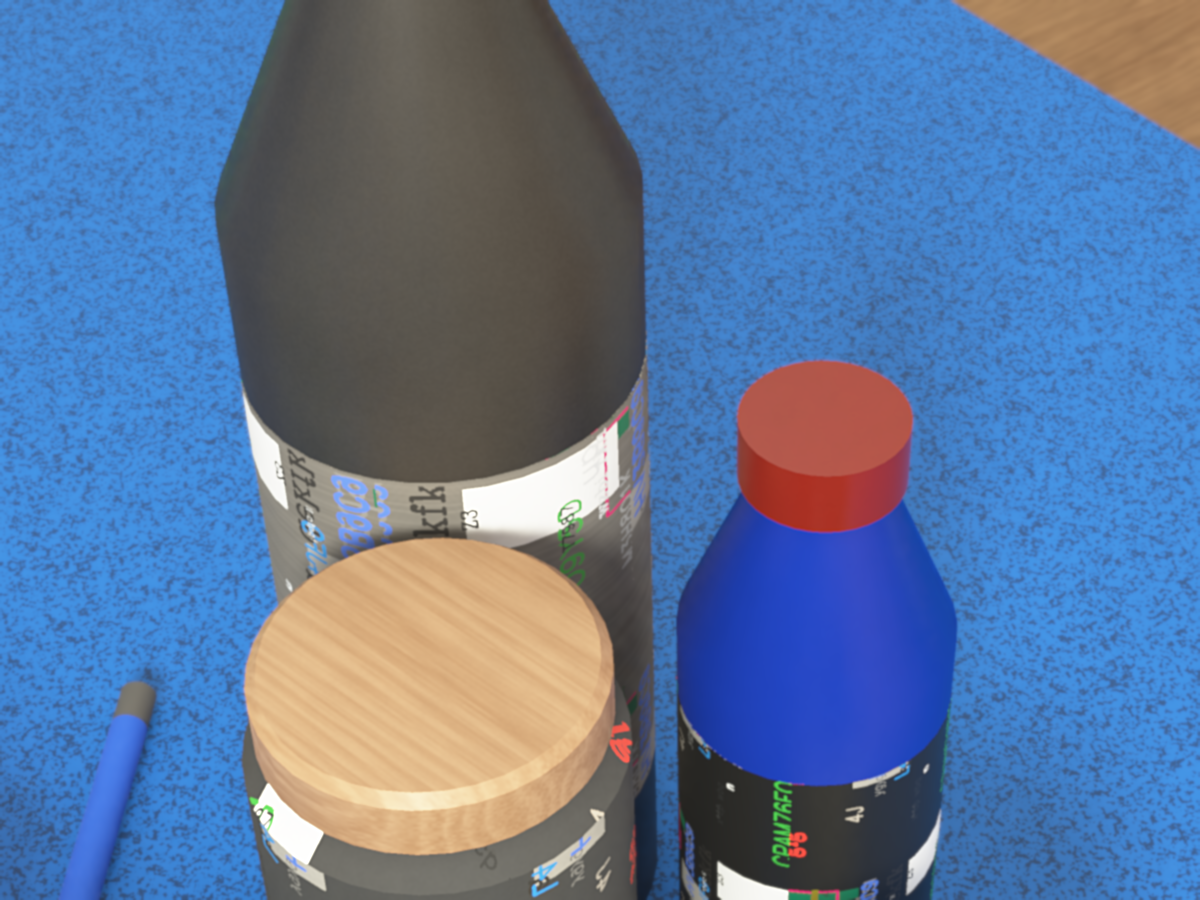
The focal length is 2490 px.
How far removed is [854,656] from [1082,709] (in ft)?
0.570

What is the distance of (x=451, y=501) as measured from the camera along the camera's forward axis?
1.441 feet

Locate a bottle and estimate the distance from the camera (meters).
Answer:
(814,657), 0.435 meters

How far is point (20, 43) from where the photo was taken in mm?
822

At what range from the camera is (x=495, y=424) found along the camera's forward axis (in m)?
0.430

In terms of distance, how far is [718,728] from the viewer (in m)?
0.452

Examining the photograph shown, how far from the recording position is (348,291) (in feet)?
1.353

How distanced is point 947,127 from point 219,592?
28.3 cm

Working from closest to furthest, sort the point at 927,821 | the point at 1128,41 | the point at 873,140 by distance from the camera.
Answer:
1. the point at 927,821
2. the point at 873,140
3. the point at 1128,41

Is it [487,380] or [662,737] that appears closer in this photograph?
[487,380]

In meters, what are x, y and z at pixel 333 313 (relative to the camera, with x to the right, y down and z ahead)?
(-0.044, -0.023, 0.415)

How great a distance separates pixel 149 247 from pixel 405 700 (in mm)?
360

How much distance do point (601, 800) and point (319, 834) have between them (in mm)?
47

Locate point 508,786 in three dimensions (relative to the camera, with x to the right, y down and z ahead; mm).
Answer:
(-15, 53, 395)

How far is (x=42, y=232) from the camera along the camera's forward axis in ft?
2.443

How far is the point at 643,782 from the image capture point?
52.7 centimetres

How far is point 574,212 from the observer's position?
418 millimetres
